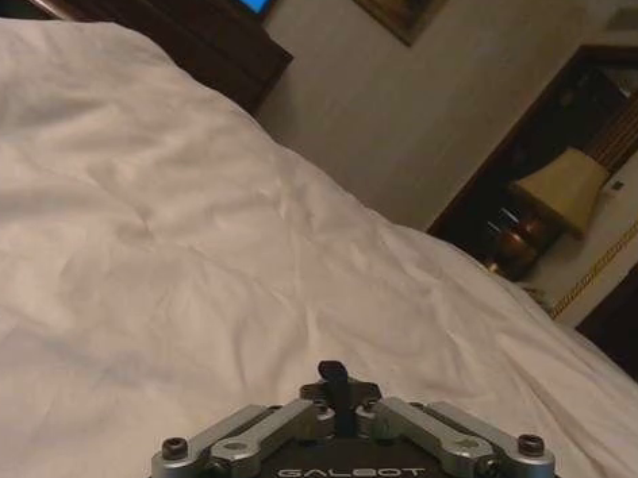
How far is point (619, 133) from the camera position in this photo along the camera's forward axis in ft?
9.294

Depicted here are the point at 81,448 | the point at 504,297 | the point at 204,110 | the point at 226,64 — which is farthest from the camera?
the point at 226,64

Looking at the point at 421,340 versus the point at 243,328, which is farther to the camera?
the point at 421,340

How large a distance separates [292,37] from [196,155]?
2.846 meters

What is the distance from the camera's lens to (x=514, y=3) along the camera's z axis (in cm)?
352.9

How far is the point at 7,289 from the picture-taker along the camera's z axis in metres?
0.286

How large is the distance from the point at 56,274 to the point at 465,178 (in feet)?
12.519

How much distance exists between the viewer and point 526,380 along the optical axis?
42.02 inches

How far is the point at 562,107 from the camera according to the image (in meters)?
3.578

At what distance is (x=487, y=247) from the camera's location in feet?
11.571

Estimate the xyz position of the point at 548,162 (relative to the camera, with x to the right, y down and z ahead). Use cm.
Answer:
(146.0, -48.3, 345.8)

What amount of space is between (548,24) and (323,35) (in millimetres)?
1499

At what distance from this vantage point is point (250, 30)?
2878mm

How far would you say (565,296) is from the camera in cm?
254.6

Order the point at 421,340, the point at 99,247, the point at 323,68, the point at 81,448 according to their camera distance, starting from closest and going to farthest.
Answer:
1. the point at 81,448
2. the point at 99,247
3. the point at 421,340
4. the point at 323,68

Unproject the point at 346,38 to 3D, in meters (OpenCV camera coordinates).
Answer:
(0.174, -1.262, 3.442)

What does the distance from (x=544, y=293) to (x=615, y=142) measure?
92.5 cm

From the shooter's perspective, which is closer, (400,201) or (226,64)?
(226,64)

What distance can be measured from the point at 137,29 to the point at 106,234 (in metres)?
2.740

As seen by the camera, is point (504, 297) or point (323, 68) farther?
point (323, 68)

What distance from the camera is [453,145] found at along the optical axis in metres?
3.799

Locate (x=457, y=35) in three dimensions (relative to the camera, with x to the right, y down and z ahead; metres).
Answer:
(0.896, -1.313, 3.546)

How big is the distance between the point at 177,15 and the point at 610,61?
256.5cm
